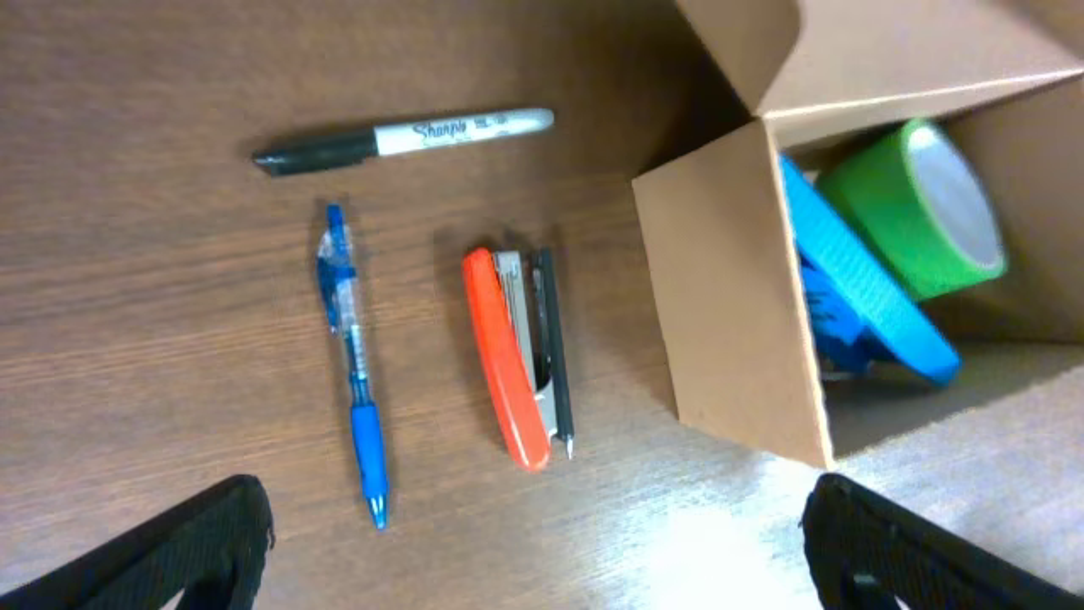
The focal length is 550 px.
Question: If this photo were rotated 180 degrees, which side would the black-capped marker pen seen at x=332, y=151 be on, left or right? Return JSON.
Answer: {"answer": "right"}

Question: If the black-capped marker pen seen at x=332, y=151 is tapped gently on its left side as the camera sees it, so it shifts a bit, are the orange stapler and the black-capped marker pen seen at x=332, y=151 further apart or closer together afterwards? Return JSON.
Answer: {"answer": "closer together"}

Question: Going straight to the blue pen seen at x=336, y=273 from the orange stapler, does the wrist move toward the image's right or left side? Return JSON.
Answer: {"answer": "left"}

